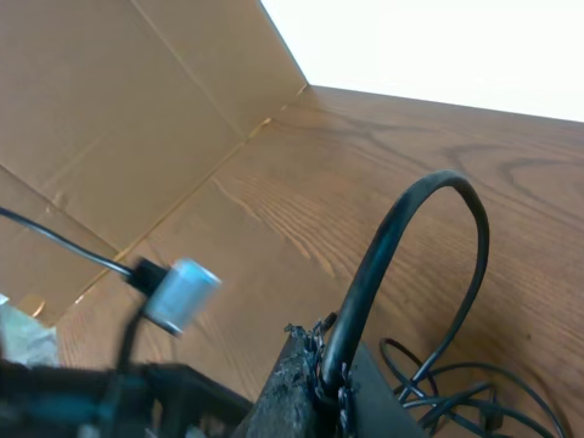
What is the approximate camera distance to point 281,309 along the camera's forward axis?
21.55 inches

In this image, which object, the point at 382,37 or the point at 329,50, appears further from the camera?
the point at 329,50

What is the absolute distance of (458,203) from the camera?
50.0 cm

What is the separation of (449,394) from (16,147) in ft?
2.70

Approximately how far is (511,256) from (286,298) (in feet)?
0.96

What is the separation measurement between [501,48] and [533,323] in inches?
13.55

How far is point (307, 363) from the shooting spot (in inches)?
3.08

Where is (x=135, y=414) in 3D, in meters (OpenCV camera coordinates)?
(-0.078, 0.098, 0.201)

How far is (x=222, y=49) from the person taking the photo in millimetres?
865

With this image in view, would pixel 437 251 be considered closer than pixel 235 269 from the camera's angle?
Yes

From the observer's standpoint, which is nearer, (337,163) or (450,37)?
(450,37)

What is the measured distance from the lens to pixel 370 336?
0.45 meters

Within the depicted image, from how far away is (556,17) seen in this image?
40.3 centimetres

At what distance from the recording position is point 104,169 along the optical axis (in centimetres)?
83.9

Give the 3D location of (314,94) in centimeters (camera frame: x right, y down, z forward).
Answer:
(5.6, -30.1, 95.1)

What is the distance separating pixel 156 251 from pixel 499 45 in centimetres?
71.9

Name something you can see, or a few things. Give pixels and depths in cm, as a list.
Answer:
- cardboard wall (74, 134): 79.1 cm

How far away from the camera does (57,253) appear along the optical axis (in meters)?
0.85
